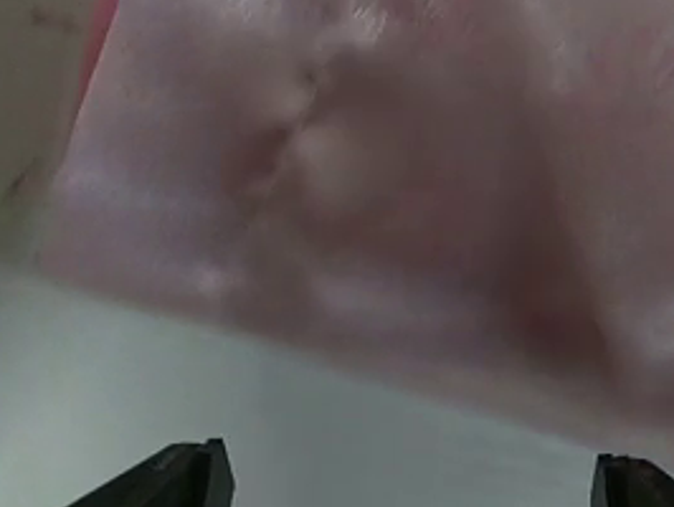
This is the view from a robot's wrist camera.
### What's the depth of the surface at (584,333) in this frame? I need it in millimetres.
157 millimetres.

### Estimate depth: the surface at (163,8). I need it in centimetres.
13 centimetres.

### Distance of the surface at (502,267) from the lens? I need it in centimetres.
15 centimetres.

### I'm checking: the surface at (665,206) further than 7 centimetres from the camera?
Yes.

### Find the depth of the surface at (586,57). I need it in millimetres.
134 millimetres.

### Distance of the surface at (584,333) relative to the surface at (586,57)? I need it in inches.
2 inches.

